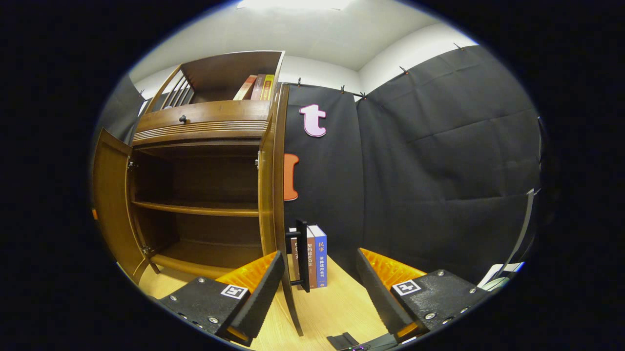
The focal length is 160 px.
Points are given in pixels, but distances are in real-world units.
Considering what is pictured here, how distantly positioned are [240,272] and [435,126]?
3.229ft

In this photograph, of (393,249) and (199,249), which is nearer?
(199,249)

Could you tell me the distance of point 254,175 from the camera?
29.63 inches

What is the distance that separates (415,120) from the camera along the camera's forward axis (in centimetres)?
74.2

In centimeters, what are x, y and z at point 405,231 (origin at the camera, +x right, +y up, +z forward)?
(52.9, -34.9, 75.8)

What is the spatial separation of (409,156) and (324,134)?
61.9 cm

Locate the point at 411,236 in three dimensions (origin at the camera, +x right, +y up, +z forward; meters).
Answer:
(0.549, -0.367, 0.711)

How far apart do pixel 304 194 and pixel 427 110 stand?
3.248 feet

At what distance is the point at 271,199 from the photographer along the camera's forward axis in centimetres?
15.3

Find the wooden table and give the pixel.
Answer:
(332, 307)

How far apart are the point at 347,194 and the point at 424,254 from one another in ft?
2.251

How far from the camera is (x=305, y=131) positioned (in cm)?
105.7

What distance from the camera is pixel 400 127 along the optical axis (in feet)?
2.800

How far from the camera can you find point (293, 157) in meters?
1.008

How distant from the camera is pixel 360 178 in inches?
43.33

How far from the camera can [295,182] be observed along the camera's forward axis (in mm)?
1002

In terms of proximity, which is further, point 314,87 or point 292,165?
point 314,87
